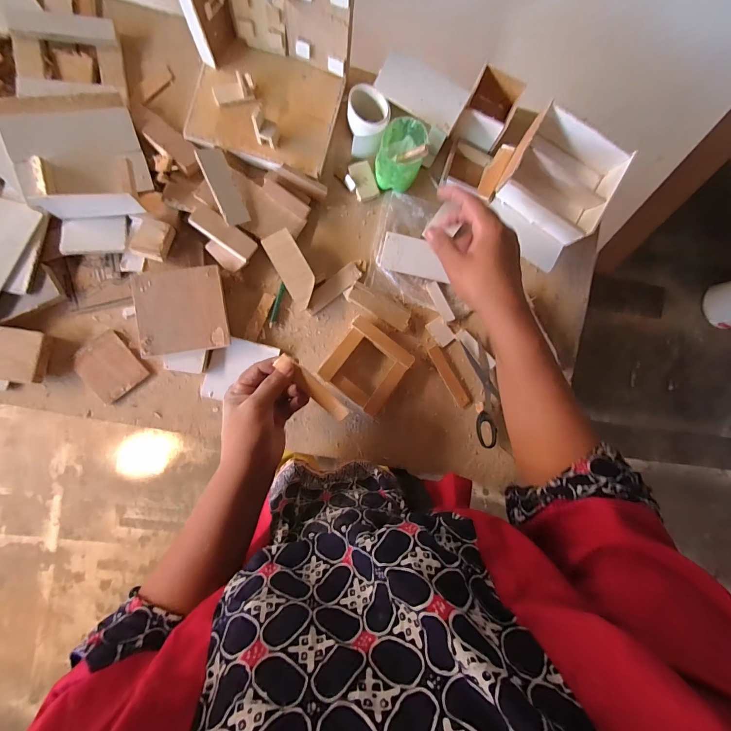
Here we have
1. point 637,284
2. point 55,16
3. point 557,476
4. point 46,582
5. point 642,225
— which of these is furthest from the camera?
point 637,284

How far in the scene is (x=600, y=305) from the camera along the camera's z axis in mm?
1605

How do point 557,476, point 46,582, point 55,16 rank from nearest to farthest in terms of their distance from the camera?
1. point 557,476
2. point 55,16
3. point 46,582

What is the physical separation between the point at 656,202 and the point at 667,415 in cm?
94.8

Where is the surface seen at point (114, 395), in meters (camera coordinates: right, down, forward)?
(-0.313, 0.037, 0.437)

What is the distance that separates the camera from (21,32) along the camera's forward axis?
40.9 cm

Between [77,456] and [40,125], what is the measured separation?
3.955 ft

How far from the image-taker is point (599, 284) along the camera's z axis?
1.614 metres

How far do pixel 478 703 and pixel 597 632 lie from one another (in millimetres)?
79

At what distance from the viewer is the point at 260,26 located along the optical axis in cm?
42.4

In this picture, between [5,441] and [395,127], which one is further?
[5,441]

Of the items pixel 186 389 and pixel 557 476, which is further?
pixel 186 389

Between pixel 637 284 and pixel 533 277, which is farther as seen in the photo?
pixel 637 284

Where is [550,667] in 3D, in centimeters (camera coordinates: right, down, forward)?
(10.5, 17.2, 20.0)

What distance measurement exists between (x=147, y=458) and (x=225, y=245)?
1120mm

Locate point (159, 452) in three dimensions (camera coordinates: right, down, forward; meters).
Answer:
(-0.741, 0.311, 1.259)

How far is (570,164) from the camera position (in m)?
0.484

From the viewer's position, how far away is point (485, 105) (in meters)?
0.504

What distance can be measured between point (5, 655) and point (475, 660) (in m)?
1.824

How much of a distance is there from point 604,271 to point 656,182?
59.5 cm

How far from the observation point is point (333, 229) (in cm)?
48.5

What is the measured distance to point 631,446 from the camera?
1645mm

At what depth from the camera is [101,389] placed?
0.434 meters
